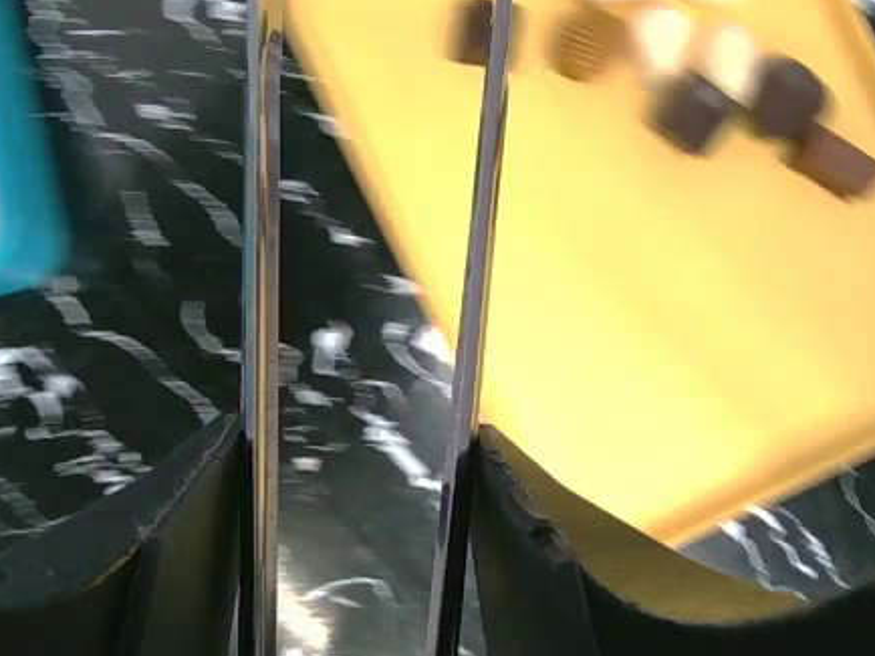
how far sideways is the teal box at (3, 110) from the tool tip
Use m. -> 0.152 meters left
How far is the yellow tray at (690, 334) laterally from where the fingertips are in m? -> 0.142 meters right
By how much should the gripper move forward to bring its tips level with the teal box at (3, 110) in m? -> 0.200 meters
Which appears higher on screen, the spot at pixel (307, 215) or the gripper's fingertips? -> the spot at pixel (307, 215)
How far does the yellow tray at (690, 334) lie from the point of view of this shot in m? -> 0.346 meters
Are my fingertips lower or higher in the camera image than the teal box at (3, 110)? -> lower
